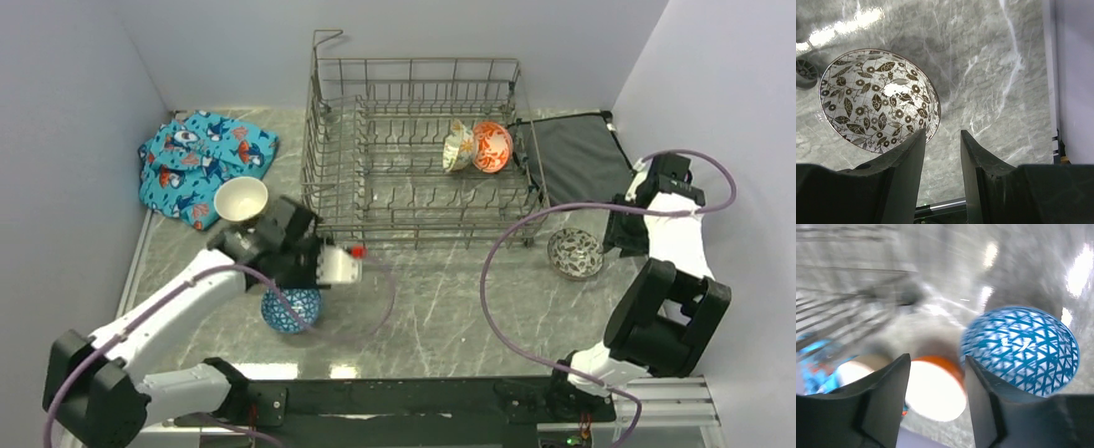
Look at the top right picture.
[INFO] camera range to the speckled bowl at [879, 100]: 22.5 centimeters
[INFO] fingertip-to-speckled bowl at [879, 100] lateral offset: 8.0 centimeters to the left
